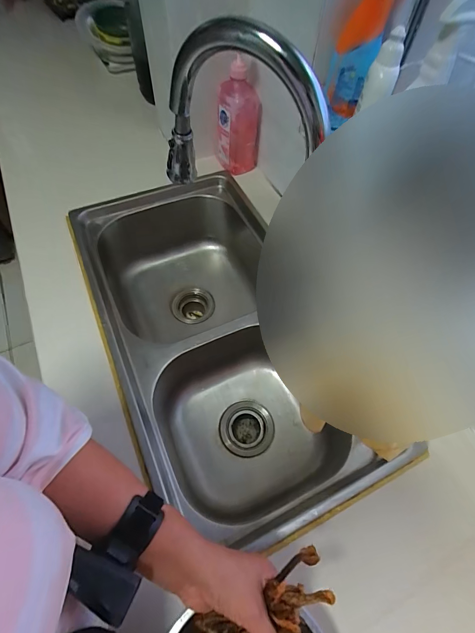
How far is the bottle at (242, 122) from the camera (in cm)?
75.0
